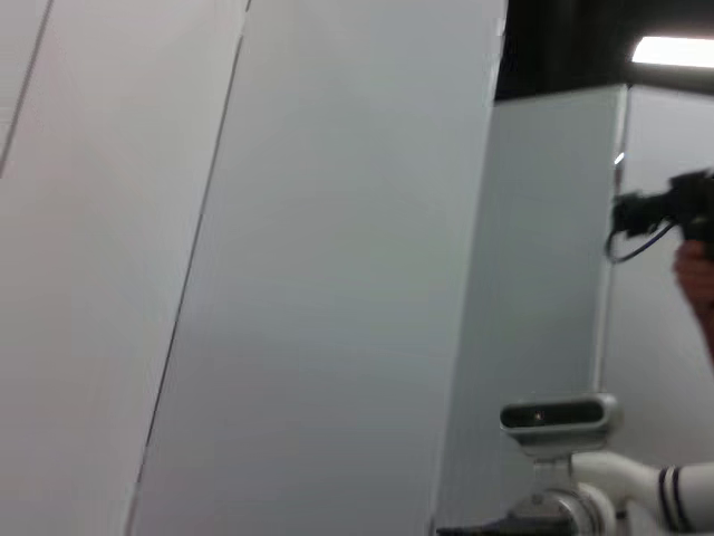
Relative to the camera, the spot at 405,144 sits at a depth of 0.963 metres.
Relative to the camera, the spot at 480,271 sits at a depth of 1.470 metres.
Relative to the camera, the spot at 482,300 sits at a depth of 1.448 metres.
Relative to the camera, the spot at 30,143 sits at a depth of 0.652 metres.
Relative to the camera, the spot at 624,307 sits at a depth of 1.327 metres.
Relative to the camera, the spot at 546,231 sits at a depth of 1.431 metres.
